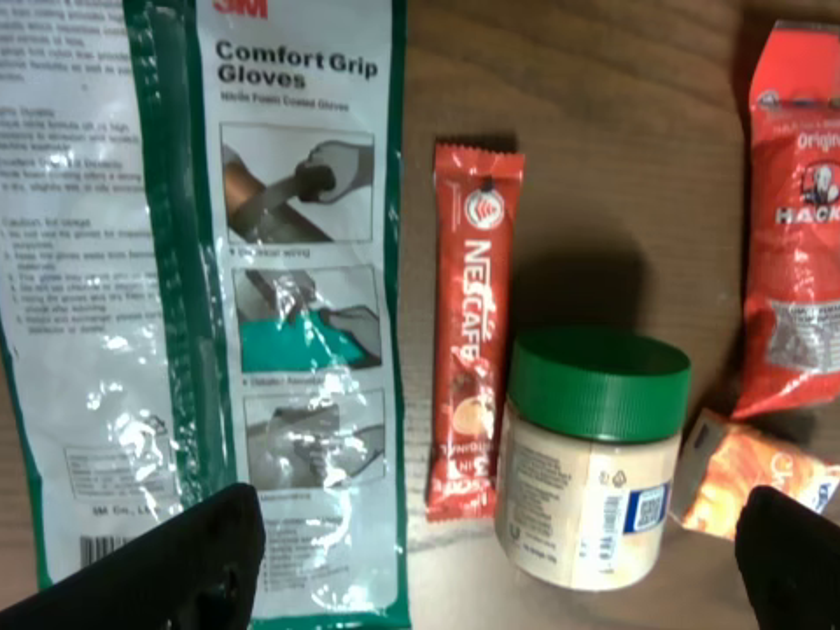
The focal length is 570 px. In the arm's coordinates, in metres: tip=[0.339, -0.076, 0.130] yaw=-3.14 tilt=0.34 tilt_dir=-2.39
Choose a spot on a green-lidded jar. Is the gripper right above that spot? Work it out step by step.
Green-lidded jar: pixel (599, 385)
Where the gripper would land: (405, 321)
Gap right in the picture ~ 0.055 m
Gap up in the picture ~ -0.009 m
Picture right, in the arm's axes = (cos(yaw), sin(yaw)) = (cos(-3.14), sin(-3.14)) = (-1.000, -0.002)
Picture up, in the arm's axes = (-sin(yaw), cos(yaw)) = (0.002, -1.000)
Move = gap right * picture right + gap up * picture up = 0.055 * (-1.000, -0.002) + (-0.009) * (0.002, -1.000) = (-0.055, 0.009) m
New position = tip + move = (0.339, -0.076) + (-0.055, 0.009) = (0.284, -0.067) m
Distance to move = sqrt((-0.055)**2 + 0.009**2) = 0.056 m
Lined up (within 0.02 m)? 0.056 >= 0.02, so no
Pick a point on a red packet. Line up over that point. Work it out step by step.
Red packet: pixel (478, 175)
Where the gripper would land: (405, 321)
Gap right in the picture ~ 0.027 m
Gap up in the picture ~ 0.057 m
Picture right, in the arm's axes = (cos(yaw), sin(yaw)) = (cos(-3.14), sin(-3.14)) = (-1.000, -0.002)
Picture up, in the arm's axes = (-sin(yaw), cos(yaw)) = (0.002, -1.000)
Move = gap right * picture right + gap up * picture up = 0.027 * (-1.000, -0.002) + 0.057 * (0.002, -1.000) = (-0.027, -0.057) m
New position = tip + move = (0.339, -0.076) + (-0.027, -0.057) = (0.312, -0.133) m
Distance to move = sqrt((-0.027)**2 + (-0.057)**2) = 0.063 m
Lined up already (within 0.02 m)? 0.063 >= 0.02, so no
